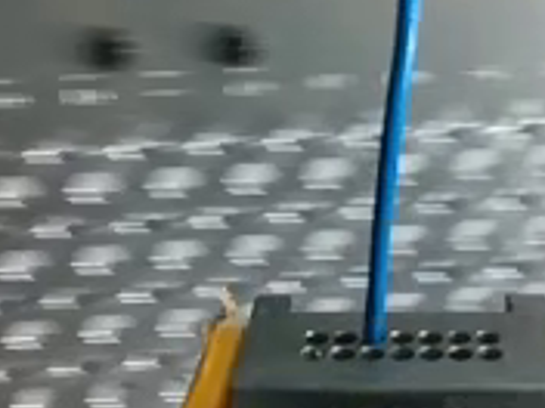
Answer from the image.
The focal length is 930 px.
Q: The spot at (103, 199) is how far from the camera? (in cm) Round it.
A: 25
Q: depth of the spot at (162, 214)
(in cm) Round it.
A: 25
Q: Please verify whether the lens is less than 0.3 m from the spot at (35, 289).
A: Yep
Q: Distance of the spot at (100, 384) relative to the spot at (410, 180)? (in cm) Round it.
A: 10
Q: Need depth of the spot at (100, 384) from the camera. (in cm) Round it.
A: 26
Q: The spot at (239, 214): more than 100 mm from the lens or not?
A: Yep
